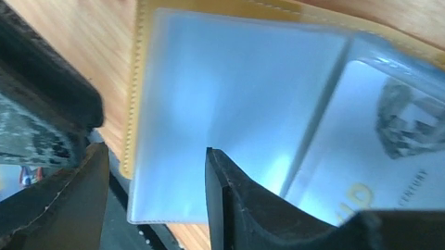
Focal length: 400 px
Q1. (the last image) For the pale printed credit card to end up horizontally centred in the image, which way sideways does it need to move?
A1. left

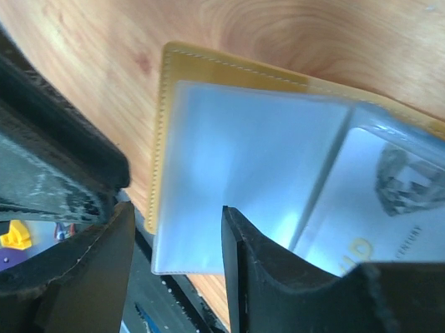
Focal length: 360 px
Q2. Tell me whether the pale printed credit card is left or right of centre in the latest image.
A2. right

